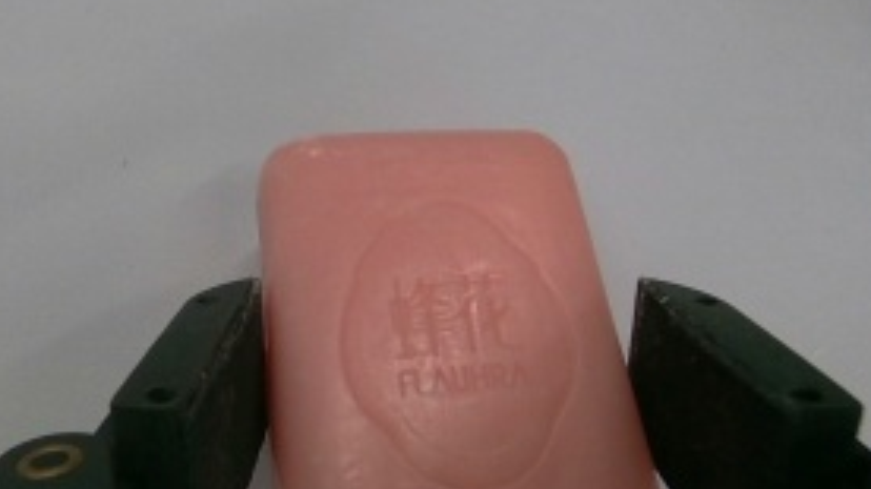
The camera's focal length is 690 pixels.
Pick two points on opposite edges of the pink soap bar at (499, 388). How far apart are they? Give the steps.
Real size ≈ 4.5 cm
Opposite edges: (272, 401), (624, 381)
Size in the image = √((624 − 272)² + (401 − 381)²) = 353 px
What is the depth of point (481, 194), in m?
0.095
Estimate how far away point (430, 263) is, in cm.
9.0
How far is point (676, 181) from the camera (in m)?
0.148
